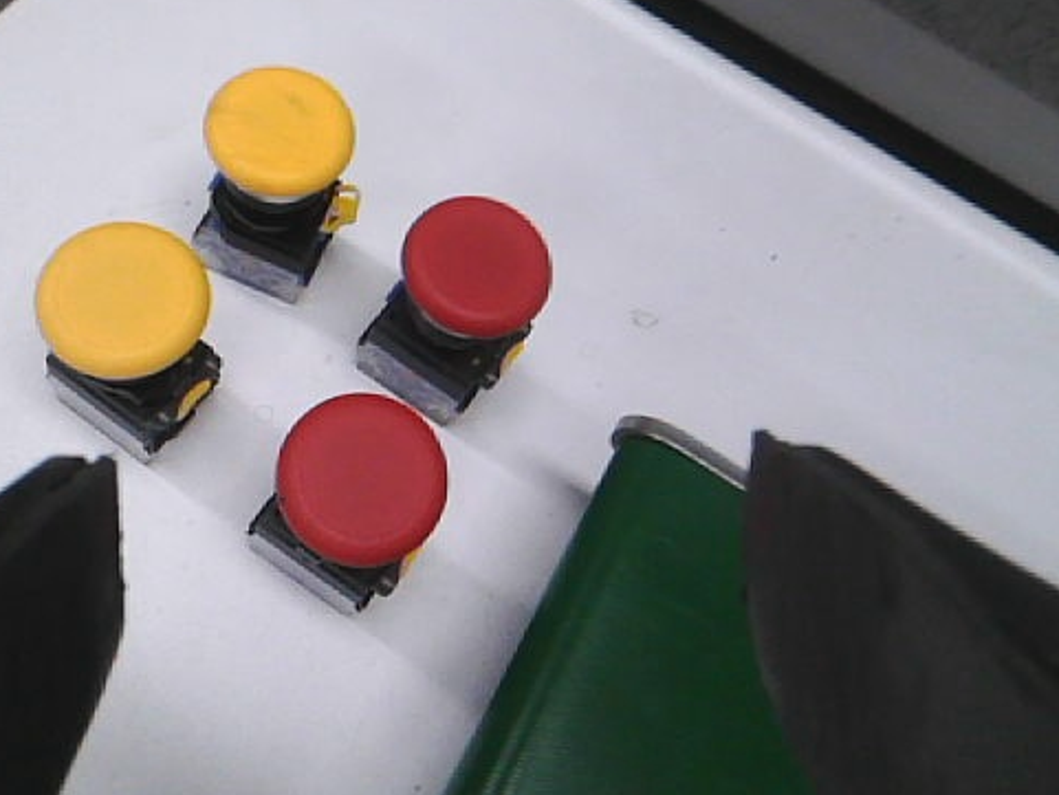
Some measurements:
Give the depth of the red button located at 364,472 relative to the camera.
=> Around 9in
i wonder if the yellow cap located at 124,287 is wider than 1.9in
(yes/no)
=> No
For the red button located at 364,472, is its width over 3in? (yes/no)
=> No
